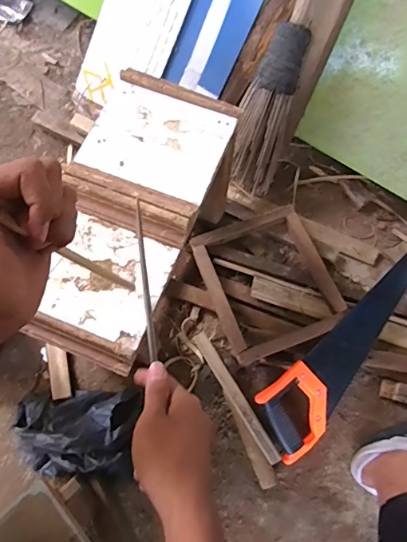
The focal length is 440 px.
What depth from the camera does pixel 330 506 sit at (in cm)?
73.4

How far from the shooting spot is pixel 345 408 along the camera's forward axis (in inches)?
30.77

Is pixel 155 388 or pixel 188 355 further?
pixel 188 355

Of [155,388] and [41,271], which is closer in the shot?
[41,271]

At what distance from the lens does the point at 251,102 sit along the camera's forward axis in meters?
0.756

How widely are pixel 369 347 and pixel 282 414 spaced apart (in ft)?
0.603

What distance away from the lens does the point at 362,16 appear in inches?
28.44

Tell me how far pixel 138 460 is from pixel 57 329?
0.634 feet

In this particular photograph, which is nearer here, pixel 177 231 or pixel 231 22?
pixel 177 231

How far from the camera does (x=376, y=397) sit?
788mm

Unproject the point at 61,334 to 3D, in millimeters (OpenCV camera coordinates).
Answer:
(-161, 72, 500)

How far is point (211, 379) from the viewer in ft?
2.587

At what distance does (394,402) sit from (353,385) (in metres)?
0.071

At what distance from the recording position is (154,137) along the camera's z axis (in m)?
0.586

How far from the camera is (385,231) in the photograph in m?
0.873

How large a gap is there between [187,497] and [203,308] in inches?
19.09

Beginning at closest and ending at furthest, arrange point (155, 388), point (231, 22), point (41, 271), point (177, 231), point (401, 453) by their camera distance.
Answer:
point (41, 271) < point (155, 388) < point (177, 231) < point (401, 453) < point (231, 22)

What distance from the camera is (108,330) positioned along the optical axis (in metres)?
0.509

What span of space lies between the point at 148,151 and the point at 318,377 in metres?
0.456

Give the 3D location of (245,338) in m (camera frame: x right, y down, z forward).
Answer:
(0.073, 0.119, 0.786)

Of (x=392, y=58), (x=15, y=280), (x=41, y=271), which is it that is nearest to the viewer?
(x=15, y=280)

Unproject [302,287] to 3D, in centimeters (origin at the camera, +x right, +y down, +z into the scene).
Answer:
(17.7, 3.0, 80.7)

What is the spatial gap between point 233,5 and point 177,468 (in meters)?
0.772
